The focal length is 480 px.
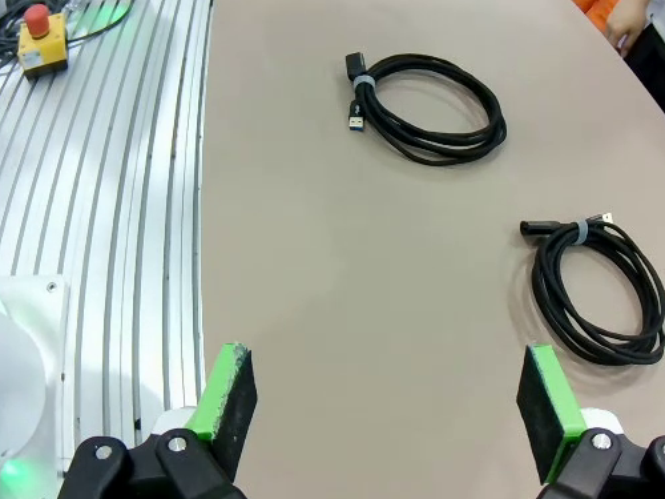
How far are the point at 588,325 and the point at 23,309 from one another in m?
0.501

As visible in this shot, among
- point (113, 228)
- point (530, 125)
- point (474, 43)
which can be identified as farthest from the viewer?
point (474, 43)

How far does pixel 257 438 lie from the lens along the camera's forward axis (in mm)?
264

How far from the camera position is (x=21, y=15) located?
26.67 inches

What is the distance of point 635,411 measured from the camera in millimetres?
300

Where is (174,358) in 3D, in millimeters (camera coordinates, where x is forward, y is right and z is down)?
(430, -149, 102)

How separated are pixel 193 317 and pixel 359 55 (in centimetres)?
30.2

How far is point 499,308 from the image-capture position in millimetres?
336

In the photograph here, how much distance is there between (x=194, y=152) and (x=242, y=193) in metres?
0.245

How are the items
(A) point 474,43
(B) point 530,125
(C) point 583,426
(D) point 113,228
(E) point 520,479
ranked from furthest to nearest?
(A) point 474,43, (D) point 113,228, (B) point 530,125, (E) point 520,479, (C) point 583,426

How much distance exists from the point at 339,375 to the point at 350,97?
0.265m

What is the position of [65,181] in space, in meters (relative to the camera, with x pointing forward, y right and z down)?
(0.518, -0.324, -0.079)

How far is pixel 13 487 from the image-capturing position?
319mm

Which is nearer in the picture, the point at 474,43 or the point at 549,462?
the point at 549,462

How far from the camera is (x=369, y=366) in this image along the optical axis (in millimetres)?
299

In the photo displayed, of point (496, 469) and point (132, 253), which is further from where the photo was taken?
point (132, 253)

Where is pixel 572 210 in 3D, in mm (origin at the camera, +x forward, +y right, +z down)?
(404, 220, -35)

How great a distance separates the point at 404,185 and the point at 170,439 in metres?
0.321

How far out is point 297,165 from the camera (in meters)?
0.382

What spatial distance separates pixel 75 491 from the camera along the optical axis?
0.080m

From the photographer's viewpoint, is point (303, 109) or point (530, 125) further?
point (530, 125)

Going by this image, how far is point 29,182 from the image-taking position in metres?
0.509

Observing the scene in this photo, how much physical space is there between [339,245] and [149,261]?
23.8 cm
